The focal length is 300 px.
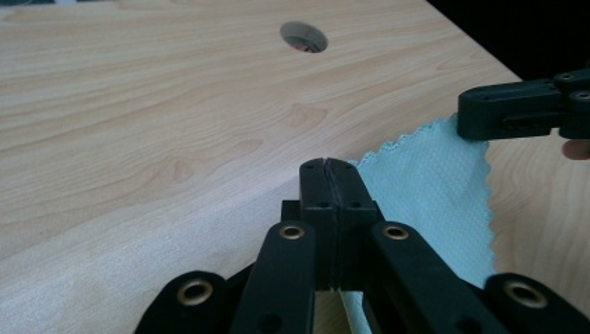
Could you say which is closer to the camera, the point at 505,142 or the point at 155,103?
the point at 155,103

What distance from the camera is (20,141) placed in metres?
0.170

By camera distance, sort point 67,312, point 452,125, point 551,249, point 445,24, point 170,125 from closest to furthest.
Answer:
point 67,312
point 452,125
point 170,125
point 551,249
point 445,24

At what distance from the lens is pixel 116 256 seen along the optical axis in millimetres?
151

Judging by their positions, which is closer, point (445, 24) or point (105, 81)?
point (105, 81)

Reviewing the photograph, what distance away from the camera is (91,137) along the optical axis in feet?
0.599

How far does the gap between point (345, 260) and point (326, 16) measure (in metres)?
0.322

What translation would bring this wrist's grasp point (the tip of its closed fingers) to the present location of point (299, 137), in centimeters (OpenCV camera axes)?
(-0.6, -3.0, 11.5)

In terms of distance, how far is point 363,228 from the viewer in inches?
3.17

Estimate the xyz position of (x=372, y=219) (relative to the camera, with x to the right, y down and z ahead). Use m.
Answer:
(0.021, 0.014, 0.081)

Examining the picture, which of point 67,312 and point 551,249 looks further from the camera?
point 551,249

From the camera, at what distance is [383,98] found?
283 mm

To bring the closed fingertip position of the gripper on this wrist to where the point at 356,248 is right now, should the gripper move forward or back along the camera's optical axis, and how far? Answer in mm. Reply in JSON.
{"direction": "back", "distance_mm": 33}

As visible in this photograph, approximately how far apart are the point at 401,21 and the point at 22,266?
42.3 centimetres

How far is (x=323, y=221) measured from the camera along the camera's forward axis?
0.081m

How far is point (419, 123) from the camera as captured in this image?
27.6 cm

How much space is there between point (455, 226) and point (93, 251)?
0.602 ft

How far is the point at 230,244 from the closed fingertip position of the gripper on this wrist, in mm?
82

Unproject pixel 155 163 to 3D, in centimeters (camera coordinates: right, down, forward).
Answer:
(-8.6, -0.2, 18.5)

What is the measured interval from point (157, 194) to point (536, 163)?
33.6 cm

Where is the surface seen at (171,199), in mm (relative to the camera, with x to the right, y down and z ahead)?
(-72, 19, 175)

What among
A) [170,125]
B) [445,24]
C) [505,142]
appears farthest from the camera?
[445,24]

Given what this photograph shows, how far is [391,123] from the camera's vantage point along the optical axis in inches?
10.47

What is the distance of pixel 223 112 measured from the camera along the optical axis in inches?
8.73

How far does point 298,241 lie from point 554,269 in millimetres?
255

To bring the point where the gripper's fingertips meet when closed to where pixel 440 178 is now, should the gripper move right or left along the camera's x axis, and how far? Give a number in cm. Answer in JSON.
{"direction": "right", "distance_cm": 6.5}
